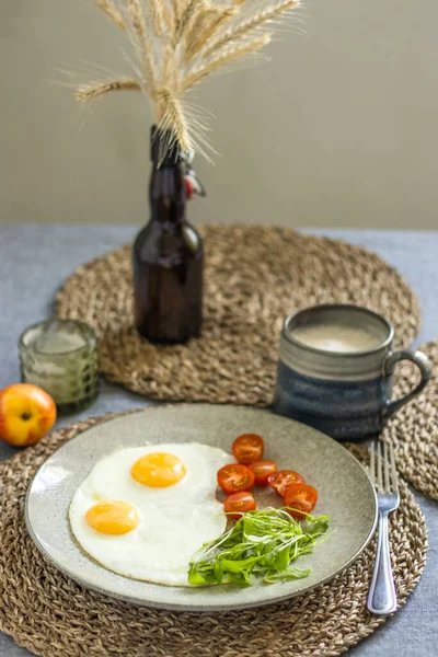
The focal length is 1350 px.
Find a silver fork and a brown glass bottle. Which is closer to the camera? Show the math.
Silver fork: at (382, 551), depth ≈ 102.1 cm
Brown glass bottle: at (168, 256), depth ≈ 127.7 cm
Comparison: 102.1 < 127.7
Closer: silver fork
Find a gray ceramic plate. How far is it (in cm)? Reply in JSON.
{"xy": [207, 430], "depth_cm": 115.5}
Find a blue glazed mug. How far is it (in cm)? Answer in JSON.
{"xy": [341, 370], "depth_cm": 113.1}
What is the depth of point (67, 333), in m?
1.253
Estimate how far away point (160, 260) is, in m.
1.277
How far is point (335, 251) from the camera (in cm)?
151.4
